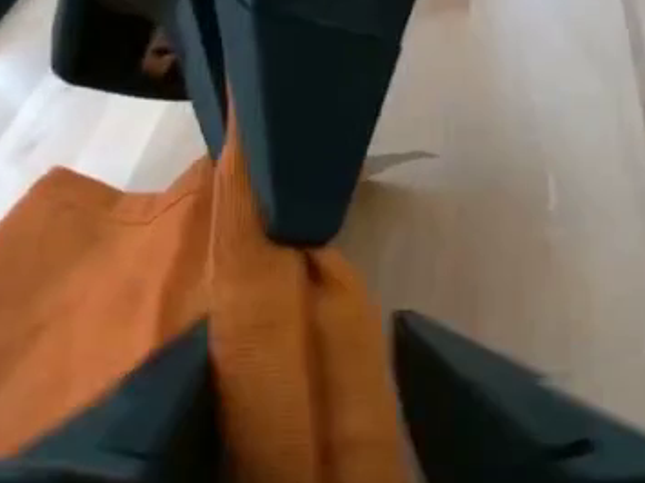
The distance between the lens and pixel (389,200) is 0.18 m.
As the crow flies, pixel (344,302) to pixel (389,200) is 0.10 m.
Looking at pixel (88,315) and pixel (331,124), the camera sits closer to pixel (331,124).
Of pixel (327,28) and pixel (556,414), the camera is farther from pixel (327,28).
